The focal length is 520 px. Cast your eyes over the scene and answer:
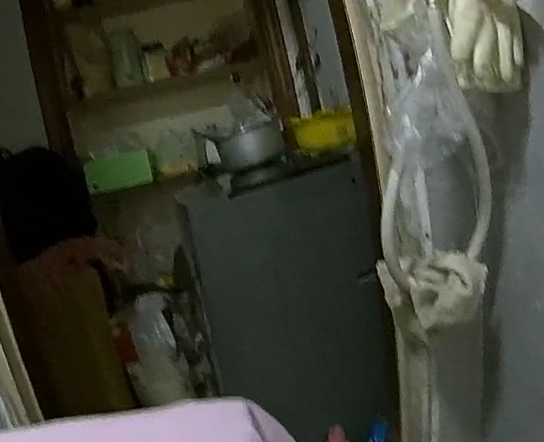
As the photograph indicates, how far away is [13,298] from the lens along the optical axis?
0.84 metres

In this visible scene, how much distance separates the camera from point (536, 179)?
0.62m

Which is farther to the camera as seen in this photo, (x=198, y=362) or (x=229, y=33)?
(x=229, y=33)

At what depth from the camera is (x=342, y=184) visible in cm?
118.8

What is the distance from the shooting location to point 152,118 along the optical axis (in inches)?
79.55

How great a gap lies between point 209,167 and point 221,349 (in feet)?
3.02

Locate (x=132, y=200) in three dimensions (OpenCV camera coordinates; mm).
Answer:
(-542, -88, 1973)

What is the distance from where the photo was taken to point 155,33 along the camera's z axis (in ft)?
6.48

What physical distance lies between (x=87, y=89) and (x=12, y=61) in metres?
0.34

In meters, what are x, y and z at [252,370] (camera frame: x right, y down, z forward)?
(-0.043, 0.352, 1.185)

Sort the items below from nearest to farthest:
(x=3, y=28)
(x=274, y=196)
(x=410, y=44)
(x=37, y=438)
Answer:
1. (x=37, y=438)
2. (x=410, y=44)
3. (x=274, y=196)
4. (x=3, y=28)

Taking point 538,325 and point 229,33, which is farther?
point 229,33

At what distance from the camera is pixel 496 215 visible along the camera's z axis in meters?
0.74

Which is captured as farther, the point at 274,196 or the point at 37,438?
the point at 274,196

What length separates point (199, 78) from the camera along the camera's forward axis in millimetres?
2021

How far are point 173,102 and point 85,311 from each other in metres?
0.91

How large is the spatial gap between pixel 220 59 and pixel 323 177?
1.03 meters

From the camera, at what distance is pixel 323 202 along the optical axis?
1.18 m

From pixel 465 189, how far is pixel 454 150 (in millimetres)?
113

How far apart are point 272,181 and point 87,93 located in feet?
3.63

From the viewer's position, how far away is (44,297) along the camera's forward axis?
1.54 metres

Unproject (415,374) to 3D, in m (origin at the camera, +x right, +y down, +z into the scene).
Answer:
(0.261, 0.263, 0.868)

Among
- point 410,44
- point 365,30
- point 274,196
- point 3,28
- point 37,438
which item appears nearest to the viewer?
point 37,438
